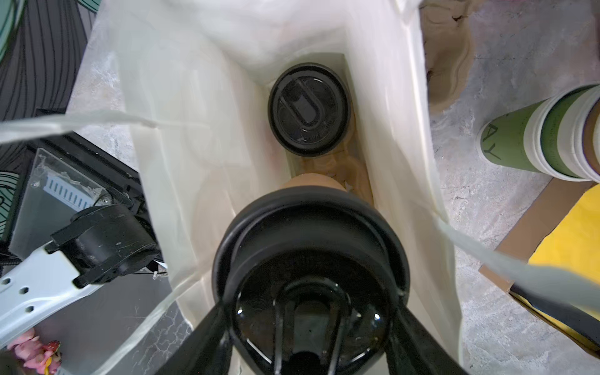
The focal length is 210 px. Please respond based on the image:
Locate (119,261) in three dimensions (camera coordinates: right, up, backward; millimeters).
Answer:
(-219, -83, -244)

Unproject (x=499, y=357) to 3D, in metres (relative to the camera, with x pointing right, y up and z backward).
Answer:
(0.319, -0.272, -0.353)

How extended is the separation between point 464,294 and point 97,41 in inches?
29.05

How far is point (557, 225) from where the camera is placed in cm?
27.7

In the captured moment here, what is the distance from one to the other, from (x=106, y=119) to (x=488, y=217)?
2.182 ft

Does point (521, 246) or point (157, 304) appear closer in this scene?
point (521, 246)

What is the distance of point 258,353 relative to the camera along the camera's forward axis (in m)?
0.079

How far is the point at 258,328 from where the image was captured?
7.8 centimetres

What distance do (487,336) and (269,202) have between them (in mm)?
473

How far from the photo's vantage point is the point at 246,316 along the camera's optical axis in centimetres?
7.8

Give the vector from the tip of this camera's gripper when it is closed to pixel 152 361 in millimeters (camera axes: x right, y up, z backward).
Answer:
(-317, -287, -335)

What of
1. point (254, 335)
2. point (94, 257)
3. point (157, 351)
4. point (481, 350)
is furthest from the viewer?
point (157, 351)

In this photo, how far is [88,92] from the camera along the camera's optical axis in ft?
1.235

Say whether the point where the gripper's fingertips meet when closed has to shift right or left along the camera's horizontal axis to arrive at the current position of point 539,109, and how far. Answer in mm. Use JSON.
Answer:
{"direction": "right", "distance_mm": 237}

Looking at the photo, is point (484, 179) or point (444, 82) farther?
point (484, 179)

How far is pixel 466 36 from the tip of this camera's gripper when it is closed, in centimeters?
32.3

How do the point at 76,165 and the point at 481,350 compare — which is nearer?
the point at 481,350

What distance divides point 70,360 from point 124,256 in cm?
45.1

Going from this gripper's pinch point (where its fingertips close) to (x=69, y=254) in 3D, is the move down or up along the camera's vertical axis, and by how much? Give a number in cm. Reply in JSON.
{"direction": "down", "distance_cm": 2.1}

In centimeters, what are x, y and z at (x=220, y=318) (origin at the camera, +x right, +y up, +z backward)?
(-3.1, -4.4, -7.4)

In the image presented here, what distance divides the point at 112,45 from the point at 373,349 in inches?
21.21

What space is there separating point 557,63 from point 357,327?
0.446 metres

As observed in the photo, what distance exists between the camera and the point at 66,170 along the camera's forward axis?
0.399 metres

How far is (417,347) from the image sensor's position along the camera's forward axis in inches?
2.40

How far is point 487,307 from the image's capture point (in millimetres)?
346

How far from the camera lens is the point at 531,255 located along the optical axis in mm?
277

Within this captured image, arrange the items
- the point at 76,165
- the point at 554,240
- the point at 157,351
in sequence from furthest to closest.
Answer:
the point at 157,351, the point at 76,165, the point at 554,240
